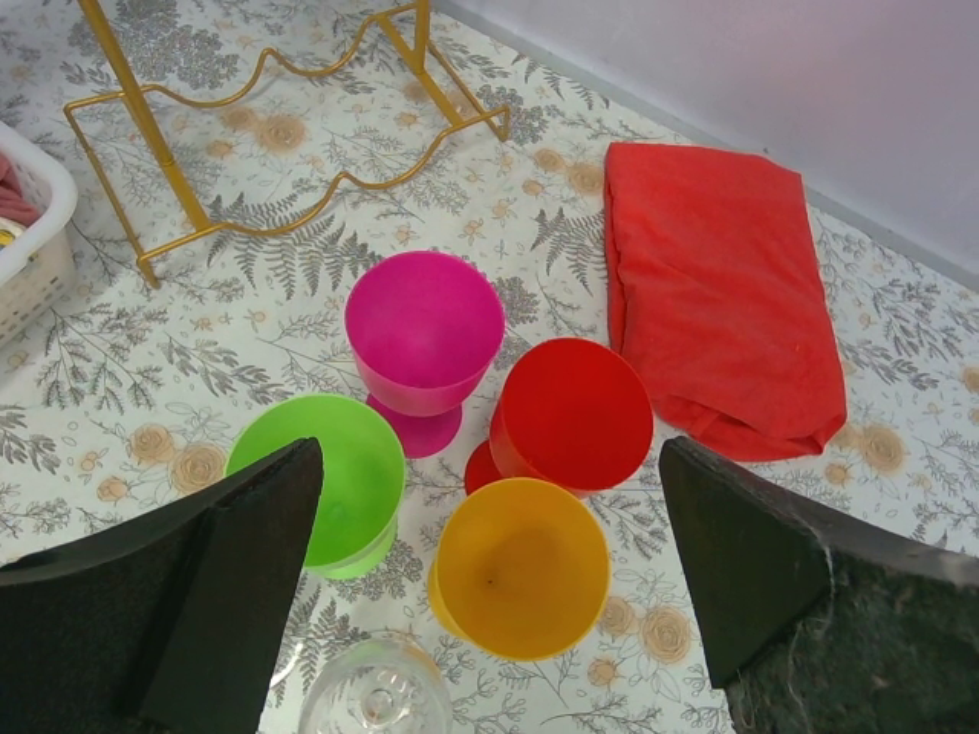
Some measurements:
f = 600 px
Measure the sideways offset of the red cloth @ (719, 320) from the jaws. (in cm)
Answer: right: 18.8cm
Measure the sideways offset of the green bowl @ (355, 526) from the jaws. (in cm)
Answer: left: 7.1cm
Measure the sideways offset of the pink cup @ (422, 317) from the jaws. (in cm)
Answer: left: 4.5cm
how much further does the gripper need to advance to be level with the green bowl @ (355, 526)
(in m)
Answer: about 0.056m
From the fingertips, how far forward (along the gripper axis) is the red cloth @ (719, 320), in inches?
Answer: about 10.8in
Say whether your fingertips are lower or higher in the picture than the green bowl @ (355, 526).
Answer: higher
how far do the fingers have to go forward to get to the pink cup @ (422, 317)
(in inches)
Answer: about 7.4in
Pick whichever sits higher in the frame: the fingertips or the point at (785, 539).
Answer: the fingertips
